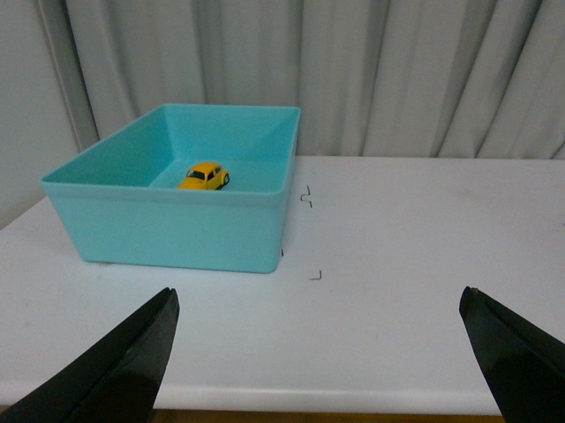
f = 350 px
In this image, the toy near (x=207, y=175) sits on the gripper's left.
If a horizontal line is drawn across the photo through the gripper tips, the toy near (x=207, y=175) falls above it.
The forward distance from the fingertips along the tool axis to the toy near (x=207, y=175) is 0.400 metres.
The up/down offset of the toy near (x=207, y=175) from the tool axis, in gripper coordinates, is 0.137 metres down.
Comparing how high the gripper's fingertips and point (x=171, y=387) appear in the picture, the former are higher.
